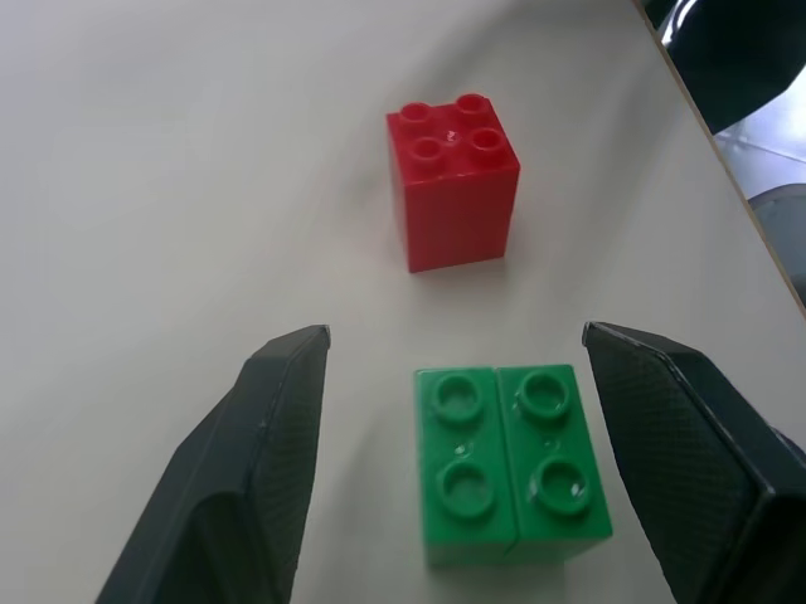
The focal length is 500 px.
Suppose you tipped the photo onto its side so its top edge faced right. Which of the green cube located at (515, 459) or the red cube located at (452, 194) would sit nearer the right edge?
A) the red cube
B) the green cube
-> A) the red cube
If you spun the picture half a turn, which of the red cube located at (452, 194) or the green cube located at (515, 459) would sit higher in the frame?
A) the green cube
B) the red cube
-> A) the green cube
